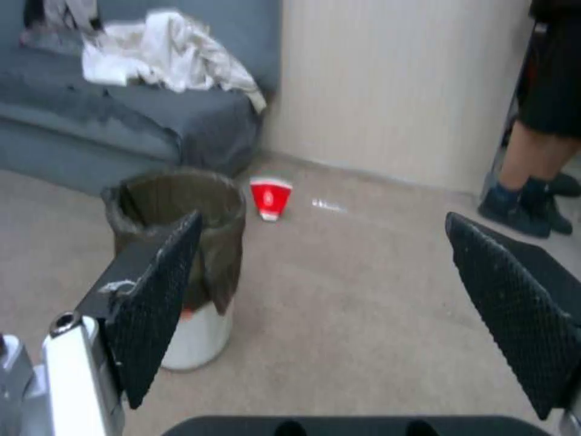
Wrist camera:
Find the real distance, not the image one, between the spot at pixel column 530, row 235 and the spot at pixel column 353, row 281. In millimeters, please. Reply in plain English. Somewhere around 868 millimetres.
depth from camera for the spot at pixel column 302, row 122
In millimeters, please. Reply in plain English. Looks like 1565 millimetres.
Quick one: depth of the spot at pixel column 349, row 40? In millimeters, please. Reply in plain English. Depth: 1391 millimetres.
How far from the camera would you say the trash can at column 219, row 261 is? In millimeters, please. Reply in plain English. Roughly 524 millimetres.
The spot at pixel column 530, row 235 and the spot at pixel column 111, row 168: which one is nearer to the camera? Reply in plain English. The closer one is the spot at pixel column 111, row 168.
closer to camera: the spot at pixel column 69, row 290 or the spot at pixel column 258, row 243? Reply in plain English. The spot at pixel column 69, row 290, I think.
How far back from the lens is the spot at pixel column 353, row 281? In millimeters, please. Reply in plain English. 874 millimetres or so.
